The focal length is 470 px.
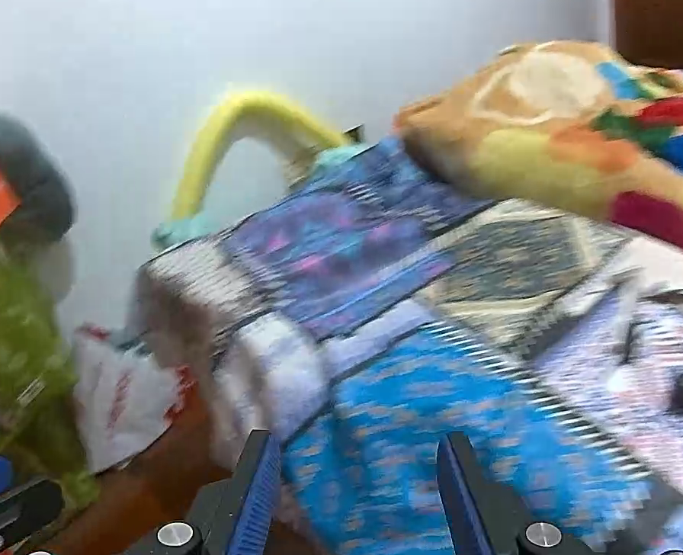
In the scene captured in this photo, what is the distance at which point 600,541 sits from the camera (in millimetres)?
238

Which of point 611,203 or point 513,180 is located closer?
point 611,203

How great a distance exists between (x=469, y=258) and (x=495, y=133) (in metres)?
0.284

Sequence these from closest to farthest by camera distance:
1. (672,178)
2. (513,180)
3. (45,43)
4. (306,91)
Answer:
1. (672,178)
2. (513,180)
3. (45,43)
4. (306,91)

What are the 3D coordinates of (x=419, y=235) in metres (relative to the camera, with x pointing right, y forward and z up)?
(0.090, 0.540, 0.050)

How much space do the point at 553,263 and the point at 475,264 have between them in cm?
8.6

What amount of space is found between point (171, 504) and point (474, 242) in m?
0.783

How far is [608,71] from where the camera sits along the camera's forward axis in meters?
0.731

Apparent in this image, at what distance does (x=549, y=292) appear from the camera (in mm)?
434

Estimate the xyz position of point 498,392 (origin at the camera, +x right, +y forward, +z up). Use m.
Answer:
(0.125, 0.352, -0.090)

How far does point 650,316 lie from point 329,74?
125.5 cm

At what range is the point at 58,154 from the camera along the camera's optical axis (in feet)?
3.151

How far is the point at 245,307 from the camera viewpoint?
460 millimetres

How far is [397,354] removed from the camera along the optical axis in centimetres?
41.5

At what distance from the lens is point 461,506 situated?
0.274 feet

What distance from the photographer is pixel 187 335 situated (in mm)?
560

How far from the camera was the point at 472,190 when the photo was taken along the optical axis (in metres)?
0.710

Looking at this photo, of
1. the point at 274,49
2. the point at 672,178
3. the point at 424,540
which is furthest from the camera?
the point at 274,49

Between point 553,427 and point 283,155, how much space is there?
121.2cm

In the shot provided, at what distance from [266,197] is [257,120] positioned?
23.9cm

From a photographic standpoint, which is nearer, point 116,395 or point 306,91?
point 116,395

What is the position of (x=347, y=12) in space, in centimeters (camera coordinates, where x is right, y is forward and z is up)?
(1.6, 133.2, 84.9)

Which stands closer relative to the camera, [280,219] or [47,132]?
[280,219]
